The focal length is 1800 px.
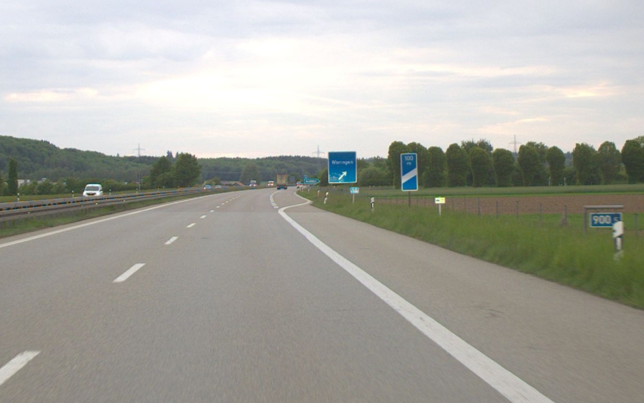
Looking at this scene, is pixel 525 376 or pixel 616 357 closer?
pixel 525 376

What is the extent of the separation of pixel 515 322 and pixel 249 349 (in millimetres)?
4283

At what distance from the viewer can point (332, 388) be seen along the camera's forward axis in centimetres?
1310

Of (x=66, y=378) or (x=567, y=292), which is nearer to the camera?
(x=66, y=378)

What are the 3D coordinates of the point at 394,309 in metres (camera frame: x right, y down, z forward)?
(0.85, 1.26, 21.11)

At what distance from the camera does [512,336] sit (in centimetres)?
1782

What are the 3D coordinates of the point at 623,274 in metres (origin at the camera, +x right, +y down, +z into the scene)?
(4.25, 1.02, 25.59)

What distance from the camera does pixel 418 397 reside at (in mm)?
12611

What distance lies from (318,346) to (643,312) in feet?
20.3

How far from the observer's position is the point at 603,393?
513 inches

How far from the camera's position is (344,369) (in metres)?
14.5

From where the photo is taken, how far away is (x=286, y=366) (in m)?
14.6

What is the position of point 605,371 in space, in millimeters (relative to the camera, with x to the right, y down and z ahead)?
(2283, 1365, 14606)

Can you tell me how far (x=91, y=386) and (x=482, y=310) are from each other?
8880 mm

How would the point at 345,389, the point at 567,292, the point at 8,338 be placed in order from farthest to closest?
the point at 567,292, the point at 8,338, the point at 345,389

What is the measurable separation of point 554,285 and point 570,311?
5281mm

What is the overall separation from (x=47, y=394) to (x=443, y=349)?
15.8ft

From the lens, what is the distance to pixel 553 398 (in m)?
12.7

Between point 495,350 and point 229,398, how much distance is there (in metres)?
4.46

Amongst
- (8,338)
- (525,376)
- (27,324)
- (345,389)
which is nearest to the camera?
(345,389)

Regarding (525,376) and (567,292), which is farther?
(567,292)

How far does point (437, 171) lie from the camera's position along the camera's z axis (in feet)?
238

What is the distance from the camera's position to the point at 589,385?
532 inches
